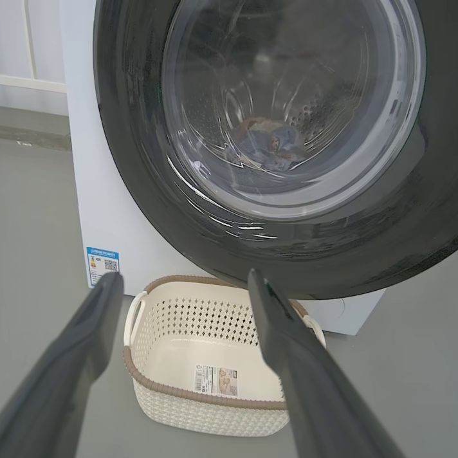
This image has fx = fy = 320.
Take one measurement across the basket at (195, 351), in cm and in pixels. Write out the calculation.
Physical size: about 24.5 cm
Endpoints: (170, 276), (223, 435)
Size in the image = sqrt((223 - 170)^2 + (435 - 276)^2) = 168 px
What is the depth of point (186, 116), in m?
0.451
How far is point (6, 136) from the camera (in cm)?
125.5
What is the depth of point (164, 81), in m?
0.412
